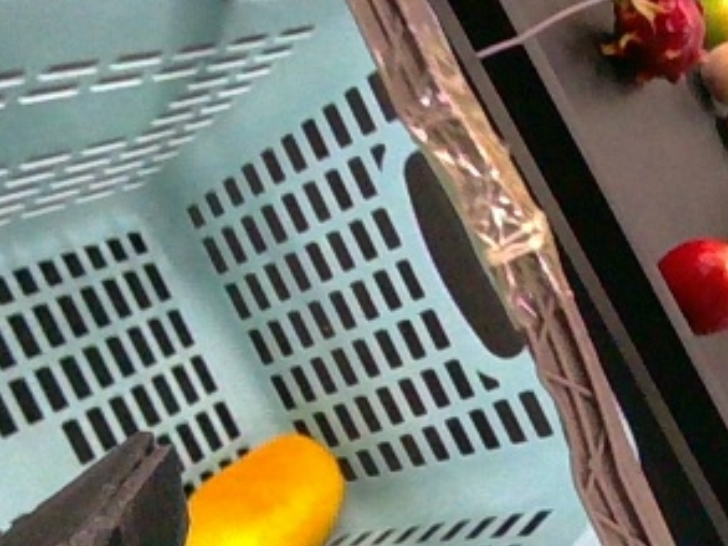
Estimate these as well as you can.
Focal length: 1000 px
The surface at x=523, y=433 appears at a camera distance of 489 mm.
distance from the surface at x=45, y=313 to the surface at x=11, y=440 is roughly 64 mm
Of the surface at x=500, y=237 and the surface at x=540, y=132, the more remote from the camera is the surface at x=540, y=132.
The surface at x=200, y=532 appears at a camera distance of 463 mm.
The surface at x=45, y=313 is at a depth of 493 mm.
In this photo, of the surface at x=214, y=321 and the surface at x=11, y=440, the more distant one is the surface at x=214, y=321.
